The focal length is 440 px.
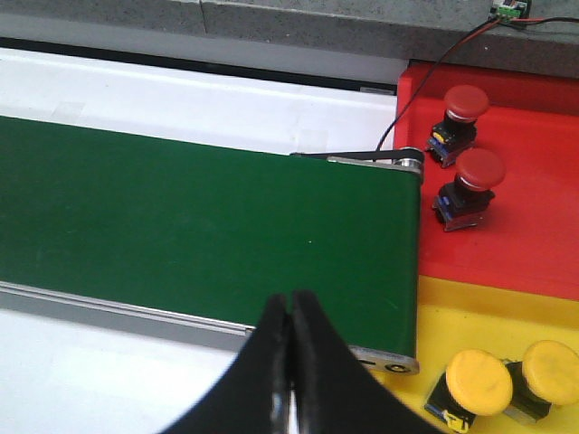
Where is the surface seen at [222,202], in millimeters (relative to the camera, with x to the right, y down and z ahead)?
(-51, -3, 351)

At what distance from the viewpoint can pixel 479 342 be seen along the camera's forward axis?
0.354 metres

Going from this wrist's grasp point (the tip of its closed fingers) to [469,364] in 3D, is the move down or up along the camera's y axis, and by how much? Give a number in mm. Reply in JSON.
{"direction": "down", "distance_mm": 63}

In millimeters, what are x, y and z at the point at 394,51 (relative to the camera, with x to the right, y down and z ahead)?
(111, -158, 458)

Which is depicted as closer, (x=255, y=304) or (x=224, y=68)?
(x=255, y=304)

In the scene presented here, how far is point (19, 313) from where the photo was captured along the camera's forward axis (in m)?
0.376

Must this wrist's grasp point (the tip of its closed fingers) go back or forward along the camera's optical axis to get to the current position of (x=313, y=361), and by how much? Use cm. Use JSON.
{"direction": "back", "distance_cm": 3.7}

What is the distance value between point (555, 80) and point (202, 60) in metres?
0.386

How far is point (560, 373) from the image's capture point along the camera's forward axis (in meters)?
0.270

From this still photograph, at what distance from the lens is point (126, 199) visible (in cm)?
35.4

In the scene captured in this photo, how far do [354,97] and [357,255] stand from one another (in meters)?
0.246

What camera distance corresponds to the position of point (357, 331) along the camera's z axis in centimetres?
29.3

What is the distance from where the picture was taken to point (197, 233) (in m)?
0.336

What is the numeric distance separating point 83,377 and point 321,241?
212 millimetres

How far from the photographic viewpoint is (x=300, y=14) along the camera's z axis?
442 millimetres

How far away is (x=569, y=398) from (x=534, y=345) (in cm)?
3.4

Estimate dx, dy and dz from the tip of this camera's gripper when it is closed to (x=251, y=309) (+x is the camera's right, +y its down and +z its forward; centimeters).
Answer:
(-2.6, 3.8, 18.7)

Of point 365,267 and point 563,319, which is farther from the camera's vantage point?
point 563,319

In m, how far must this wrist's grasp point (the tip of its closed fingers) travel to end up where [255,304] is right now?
0.193

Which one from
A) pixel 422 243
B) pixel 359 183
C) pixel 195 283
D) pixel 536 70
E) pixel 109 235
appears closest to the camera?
pixel 195 283

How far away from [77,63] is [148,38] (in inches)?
3.88

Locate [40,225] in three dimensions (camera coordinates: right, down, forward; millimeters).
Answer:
(-187, 14, 342)

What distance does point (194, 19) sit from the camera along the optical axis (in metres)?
0.468

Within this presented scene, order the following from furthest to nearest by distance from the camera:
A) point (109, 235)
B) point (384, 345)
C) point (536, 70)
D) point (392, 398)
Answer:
point (536, 70)
point (109, 235)
point (384, 345)
point (392, 398)

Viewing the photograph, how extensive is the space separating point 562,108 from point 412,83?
163mm

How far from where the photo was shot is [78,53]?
0.557 metres

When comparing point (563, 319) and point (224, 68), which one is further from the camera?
point (224, 68)
